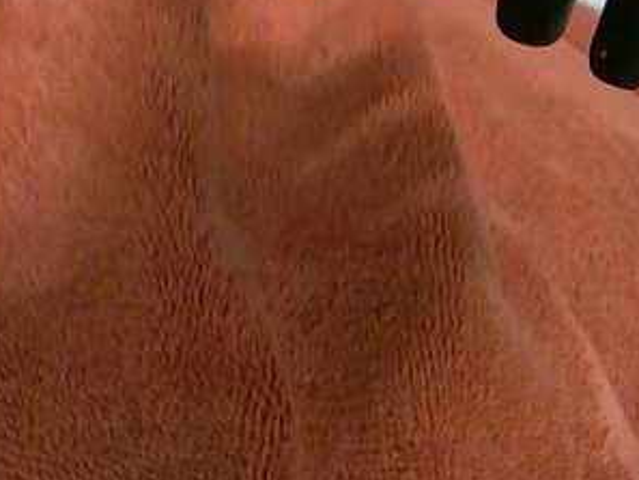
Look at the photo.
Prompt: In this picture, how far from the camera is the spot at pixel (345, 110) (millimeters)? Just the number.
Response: 256

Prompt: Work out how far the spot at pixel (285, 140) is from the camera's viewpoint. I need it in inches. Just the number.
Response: 9.6

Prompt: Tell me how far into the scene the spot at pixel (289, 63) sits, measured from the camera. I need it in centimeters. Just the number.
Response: 26.0

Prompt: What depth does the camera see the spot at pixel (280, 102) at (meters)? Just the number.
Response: 0.250

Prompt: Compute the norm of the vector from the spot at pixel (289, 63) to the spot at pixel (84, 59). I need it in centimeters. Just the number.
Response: 6.7

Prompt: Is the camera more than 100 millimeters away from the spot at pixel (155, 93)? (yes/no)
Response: Yes

